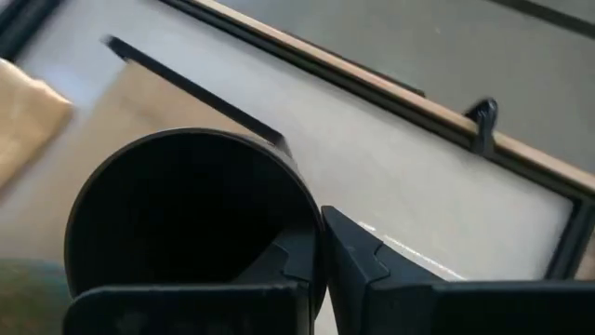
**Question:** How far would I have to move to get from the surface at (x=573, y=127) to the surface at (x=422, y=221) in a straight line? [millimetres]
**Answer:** 1332

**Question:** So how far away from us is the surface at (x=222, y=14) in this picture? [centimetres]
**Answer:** 48.0

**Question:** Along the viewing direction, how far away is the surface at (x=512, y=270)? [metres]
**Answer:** 0.370

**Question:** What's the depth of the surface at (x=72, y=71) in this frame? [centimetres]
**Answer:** 48.9

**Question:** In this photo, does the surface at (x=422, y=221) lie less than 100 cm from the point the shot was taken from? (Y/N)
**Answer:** Y

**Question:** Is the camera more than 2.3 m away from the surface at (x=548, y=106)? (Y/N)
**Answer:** N

